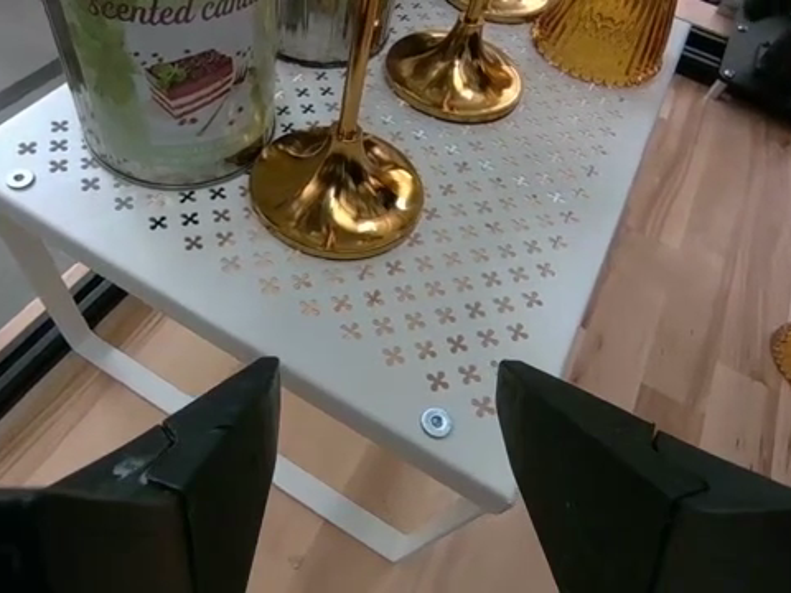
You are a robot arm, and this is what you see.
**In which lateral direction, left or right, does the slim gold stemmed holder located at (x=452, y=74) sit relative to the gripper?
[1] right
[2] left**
1

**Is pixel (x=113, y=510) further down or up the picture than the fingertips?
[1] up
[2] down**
2

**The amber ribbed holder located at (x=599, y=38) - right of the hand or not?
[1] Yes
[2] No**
1

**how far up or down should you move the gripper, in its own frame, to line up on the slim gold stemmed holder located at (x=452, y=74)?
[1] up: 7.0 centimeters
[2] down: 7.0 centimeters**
1

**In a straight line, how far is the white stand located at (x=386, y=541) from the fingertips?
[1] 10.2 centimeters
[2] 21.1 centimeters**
2

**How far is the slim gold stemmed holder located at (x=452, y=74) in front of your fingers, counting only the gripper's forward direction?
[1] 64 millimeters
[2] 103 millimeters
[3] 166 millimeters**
3

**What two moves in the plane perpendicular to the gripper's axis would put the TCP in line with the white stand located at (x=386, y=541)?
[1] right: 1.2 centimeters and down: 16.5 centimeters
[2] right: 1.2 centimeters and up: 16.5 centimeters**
1

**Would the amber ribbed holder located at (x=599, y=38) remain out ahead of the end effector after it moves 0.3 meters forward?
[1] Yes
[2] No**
2

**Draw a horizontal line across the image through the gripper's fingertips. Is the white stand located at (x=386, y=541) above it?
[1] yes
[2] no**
2

